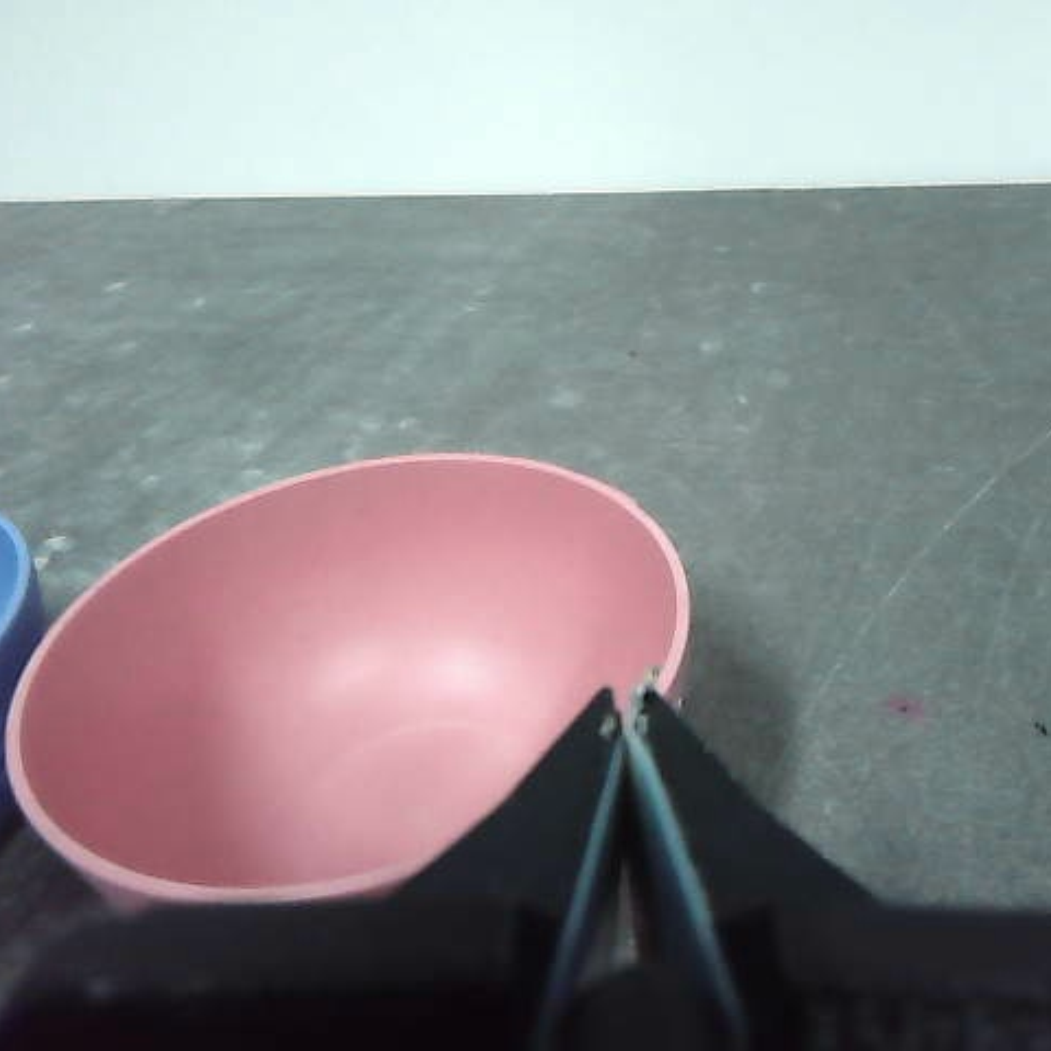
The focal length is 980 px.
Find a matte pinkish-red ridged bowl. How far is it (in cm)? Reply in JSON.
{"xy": [325, 673], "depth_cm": 29.1}
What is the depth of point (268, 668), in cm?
28.2
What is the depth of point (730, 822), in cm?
9.2
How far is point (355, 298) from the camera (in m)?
0.60
